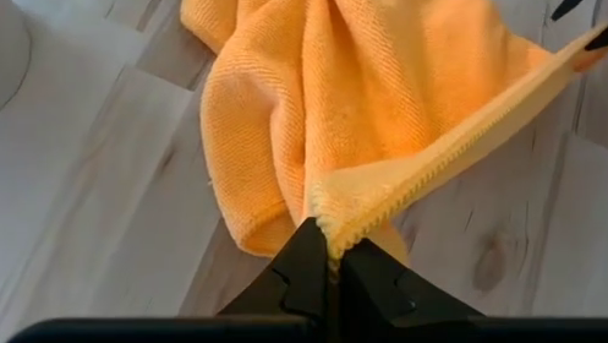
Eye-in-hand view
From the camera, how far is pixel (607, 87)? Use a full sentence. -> The distance from the camera to pixel (607, 87) is 266 mm.
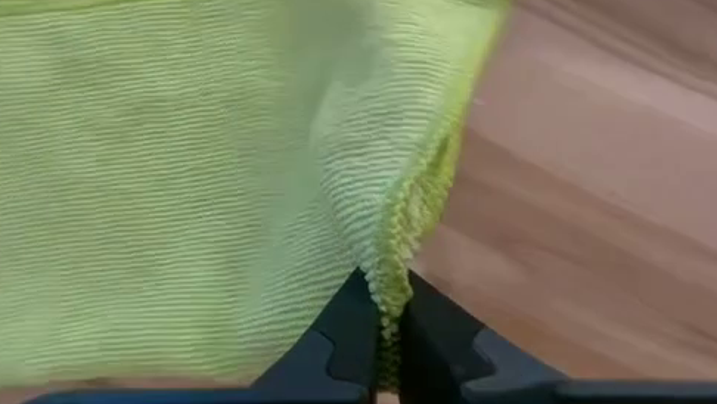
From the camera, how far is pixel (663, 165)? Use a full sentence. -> The distance from the camera to pixel (663, 165) is 178 mm.
